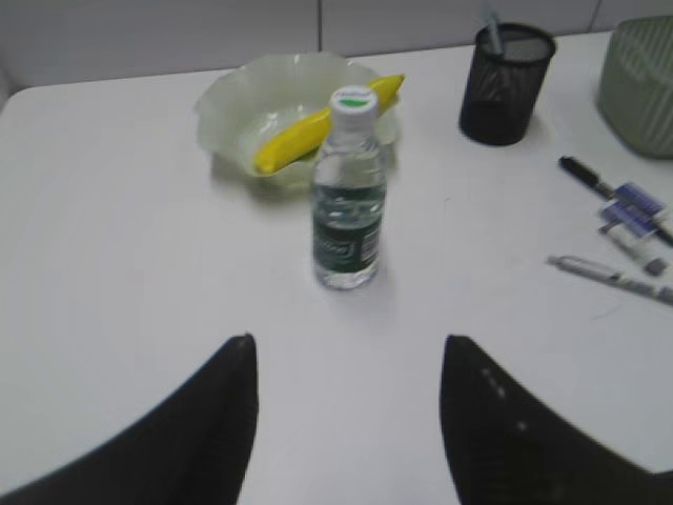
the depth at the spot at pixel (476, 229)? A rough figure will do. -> approx. 489 mm
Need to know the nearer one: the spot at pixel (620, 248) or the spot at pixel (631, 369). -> the spot at pixel (631, 369)
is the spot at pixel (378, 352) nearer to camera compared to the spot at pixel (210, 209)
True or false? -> true
